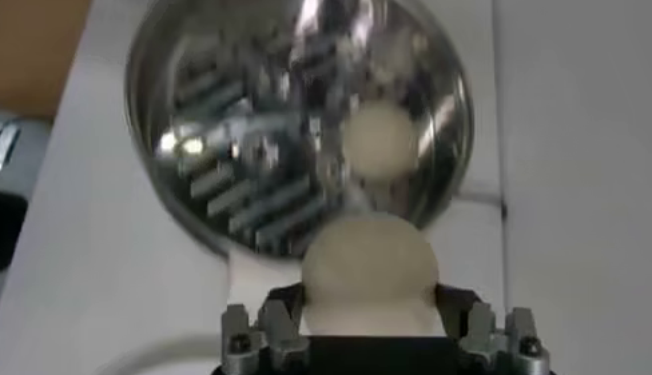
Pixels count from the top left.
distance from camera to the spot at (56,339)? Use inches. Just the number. 18.5
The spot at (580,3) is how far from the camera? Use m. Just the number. 0.551
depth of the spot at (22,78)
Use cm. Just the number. 129.1
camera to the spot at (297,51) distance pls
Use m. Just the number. 0.459
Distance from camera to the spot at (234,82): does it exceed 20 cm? Yep
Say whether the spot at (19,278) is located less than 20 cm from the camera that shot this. Nope
